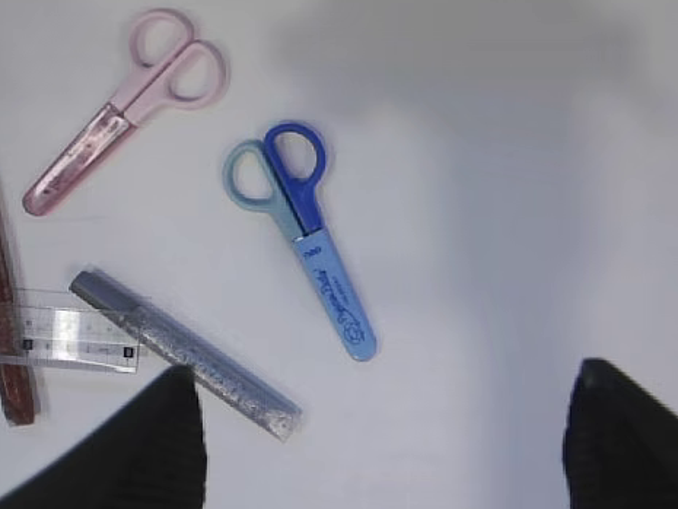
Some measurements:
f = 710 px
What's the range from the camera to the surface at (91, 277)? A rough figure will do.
approx. 14 inches

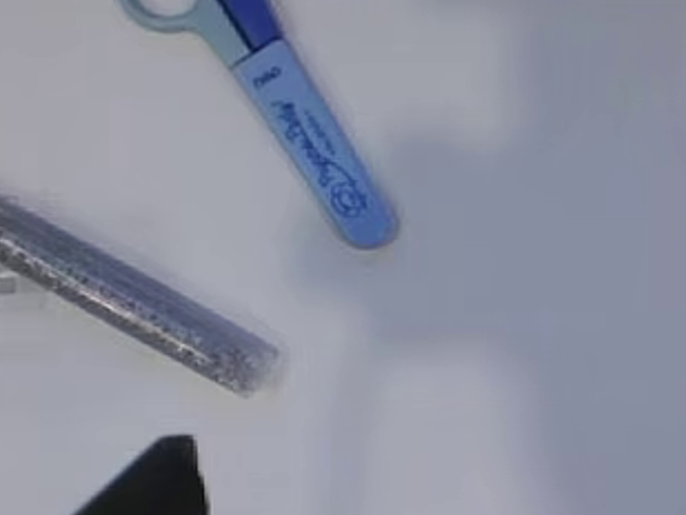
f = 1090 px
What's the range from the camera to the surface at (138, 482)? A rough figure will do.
approx. 4 inches

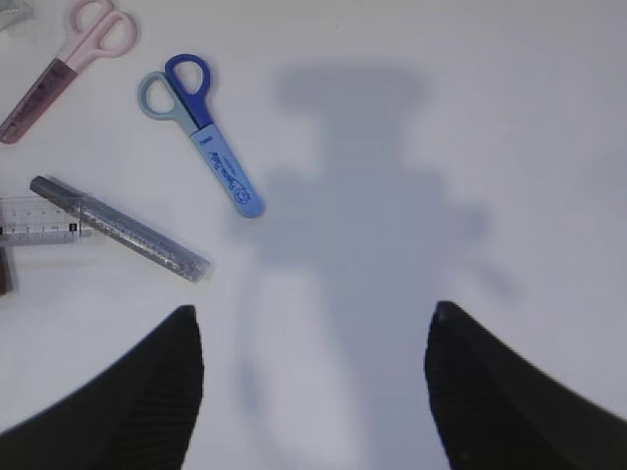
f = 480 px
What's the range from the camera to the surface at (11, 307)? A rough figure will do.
approx. 13 inches

